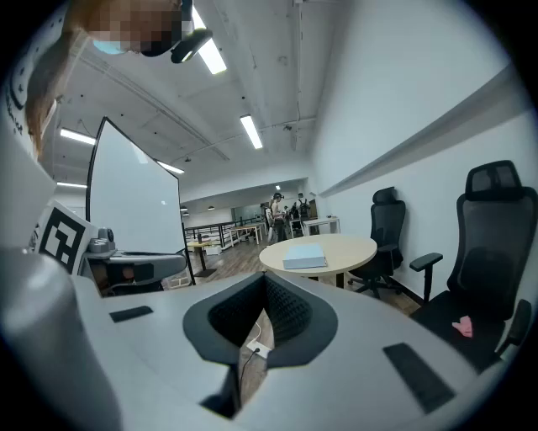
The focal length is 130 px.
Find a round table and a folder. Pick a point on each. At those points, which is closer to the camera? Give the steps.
Round table: pixel (353, 248), depth ~ 79.6 cm
Folder: pixel (304, 257), depth ~ 70.5 cm
Comparison: 70.5 < 79.6
Closer: folder
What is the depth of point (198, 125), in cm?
251.1
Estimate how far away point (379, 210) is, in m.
1.16
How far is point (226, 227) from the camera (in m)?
5.30
